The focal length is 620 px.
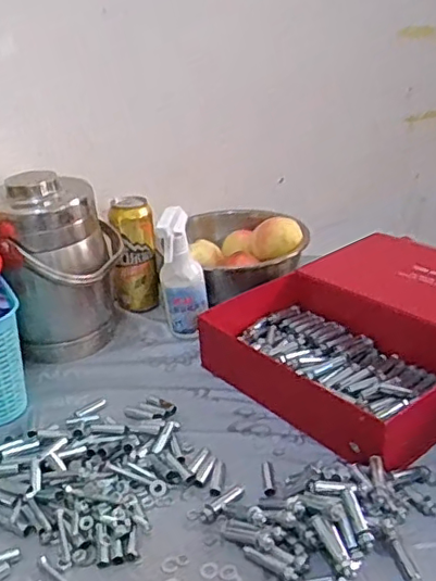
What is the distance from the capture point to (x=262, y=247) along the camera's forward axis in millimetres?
938

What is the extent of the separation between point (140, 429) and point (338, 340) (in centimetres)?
28.2

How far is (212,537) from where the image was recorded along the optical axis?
1.843 feet

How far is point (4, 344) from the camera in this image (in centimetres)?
69.5

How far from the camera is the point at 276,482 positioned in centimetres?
61.1

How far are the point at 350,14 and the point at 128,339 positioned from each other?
84.4 centimetres

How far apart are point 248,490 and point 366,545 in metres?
0.129

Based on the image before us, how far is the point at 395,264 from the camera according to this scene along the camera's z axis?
34.38 inches

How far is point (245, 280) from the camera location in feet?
3.036

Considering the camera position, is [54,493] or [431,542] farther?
[54,493]

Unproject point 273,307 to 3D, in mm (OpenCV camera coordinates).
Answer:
(77, 25, 866)

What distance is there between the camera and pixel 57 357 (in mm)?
845

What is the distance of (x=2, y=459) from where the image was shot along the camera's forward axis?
656 mm

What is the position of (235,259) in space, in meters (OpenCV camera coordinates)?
(0.026, -0.046, 0.940)

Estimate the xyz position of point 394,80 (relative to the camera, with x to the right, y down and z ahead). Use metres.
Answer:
(0.371, -0.440, 1.332)

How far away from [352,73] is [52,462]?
1.077 m

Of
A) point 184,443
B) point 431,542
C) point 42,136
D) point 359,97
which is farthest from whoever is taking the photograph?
point 359,97

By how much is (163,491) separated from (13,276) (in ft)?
1.166

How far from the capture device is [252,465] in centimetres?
63.4

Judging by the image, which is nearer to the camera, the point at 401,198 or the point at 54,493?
the point at 54,493

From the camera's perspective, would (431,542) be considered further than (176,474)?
No

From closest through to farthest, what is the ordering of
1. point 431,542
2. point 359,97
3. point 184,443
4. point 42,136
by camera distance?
1. point 431,542
2. point 184,443
3. point 42,136
4. point 359,97

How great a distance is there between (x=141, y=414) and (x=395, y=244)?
1.583ft
